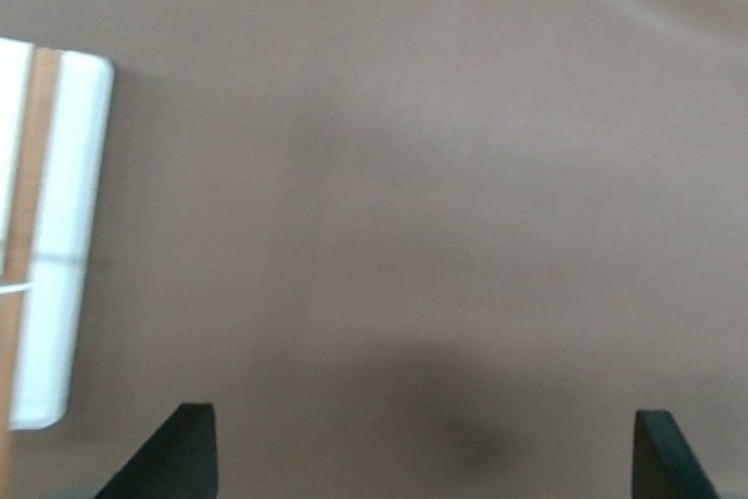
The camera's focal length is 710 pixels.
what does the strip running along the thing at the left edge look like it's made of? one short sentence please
it looks like it could be wood or cardboard.
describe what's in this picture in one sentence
a mostly bare brownish surface with a white, rounded-corner object and a tan strip at the left edge, and two dark gripper tips at the bottom.
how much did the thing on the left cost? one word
unknown
The spot located at (81, 211): lateral and vertical shift needed to align the TCP (meters)?
left by 0.237, then up by 0.019
Still short of the spot located at (81, 211) after the jaws advance 0.1 m straight ahead?
yes
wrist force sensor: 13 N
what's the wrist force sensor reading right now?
it reads 13 N
